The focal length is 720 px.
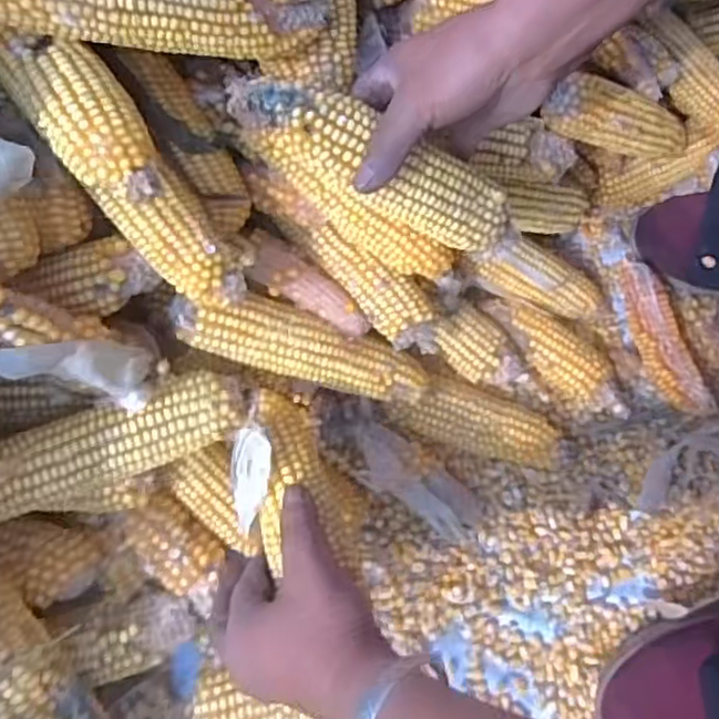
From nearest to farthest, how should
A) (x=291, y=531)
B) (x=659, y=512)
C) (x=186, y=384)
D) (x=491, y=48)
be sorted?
(x=491, y=48)
(x=291, y=531)
(x=186, y=384)
(x=659, y=512)

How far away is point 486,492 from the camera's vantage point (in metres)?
0.614

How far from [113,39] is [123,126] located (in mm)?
53

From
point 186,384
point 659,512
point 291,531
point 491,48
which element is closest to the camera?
point 491,48

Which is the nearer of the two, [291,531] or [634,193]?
[291,531]

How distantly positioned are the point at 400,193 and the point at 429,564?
1.056 feet

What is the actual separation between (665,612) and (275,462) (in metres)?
0.337

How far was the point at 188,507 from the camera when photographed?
563 mm

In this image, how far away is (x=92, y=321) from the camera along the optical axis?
45.2cm

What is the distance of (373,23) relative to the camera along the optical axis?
488 millimetres

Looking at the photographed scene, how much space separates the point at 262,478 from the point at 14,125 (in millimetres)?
255

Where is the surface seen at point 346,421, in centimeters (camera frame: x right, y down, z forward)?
(-0.4, 4.3, 60.8)

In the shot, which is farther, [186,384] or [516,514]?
[516,514]

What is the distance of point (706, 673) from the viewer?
1.566 ft

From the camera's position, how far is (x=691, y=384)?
58.9 centimetres

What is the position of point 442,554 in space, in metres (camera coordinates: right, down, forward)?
(0.072, 0.145, 0.601)

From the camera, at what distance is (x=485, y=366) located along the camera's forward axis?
1.957ft

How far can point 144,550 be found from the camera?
1.790 ft

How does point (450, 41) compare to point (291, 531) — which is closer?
point (450, 41)

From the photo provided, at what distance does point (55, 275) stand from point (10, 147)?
0.368 feet

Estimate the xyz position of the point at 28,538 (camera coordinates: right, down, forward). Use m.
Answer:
(-0.210, 0.108, 0.530)

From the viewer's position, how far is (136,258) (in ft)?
1.517

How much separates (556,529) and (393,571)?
137 mm
